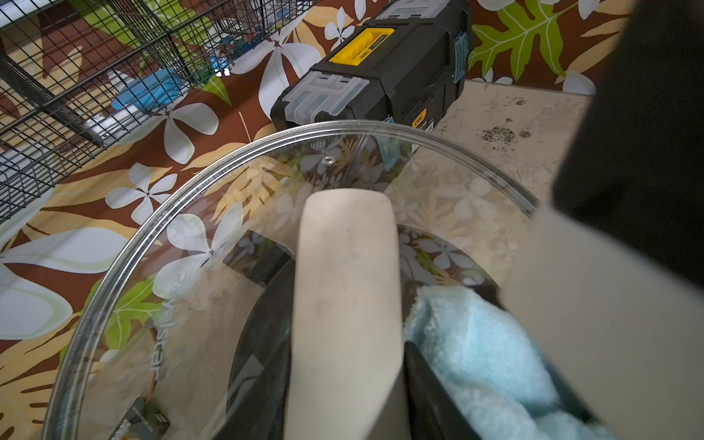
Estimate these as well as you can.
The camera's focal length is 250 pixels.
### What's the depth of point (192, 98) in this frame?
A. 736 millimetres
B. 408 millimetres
B

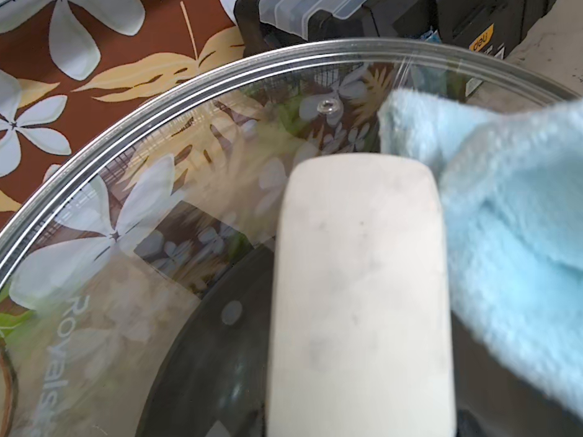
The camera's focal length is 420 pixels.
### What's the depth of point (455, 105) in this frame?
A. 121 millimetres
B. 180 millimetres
A

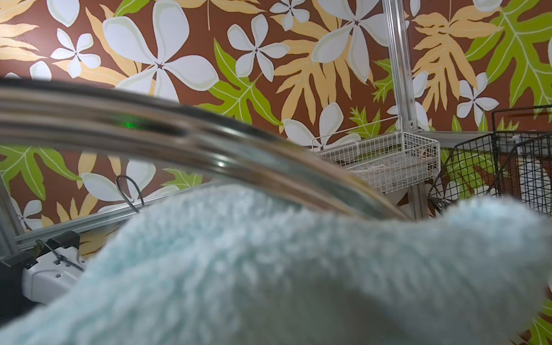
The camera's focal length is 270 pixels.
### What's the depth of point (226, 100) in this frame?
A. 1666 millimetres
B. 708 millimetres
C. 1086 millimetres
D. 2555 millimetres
B

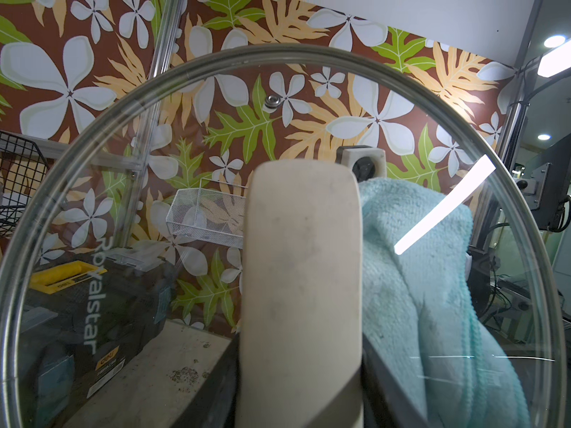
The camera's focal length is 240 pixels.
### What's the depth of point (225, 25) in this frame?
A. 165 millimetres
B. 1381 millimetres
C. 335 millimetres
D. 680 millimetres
D

